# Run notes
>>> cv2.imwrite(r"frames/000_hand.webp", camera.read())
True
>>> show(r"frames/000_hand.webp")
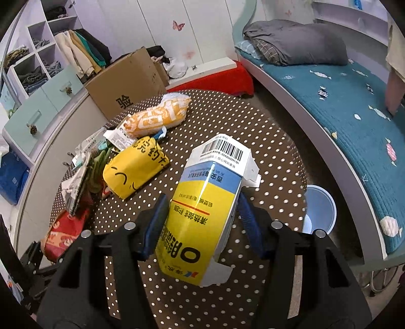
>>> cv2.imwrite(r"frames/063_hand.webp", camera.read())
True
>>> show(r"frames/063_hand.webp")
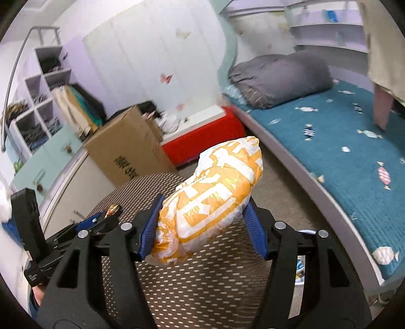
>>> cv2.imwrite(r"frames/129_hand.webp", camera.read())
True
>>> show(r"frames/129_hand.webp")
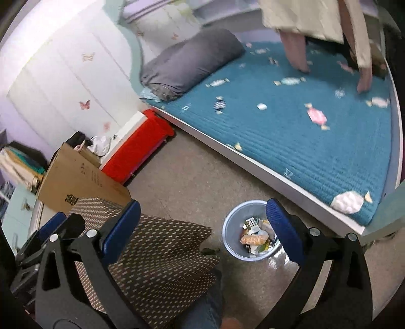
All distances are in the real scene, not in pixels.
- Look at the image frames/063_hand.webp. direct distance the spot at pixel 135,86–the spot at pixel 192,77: 610 millimetres
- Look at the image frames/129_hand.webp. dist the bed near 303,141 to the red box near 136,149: 1376 millimetres
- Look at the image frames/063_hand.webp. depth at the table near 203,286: 174 millimetres
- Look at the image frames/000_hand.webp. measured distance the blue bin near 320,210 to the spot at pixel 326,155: 255 millimetres
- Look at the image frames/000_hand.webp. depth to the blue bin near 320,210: 537 millimetres
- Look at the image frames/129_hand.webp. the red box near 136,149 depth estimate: 1411 millimetres
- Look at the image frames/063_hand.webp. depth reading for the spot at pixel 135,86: 1422 millimetres
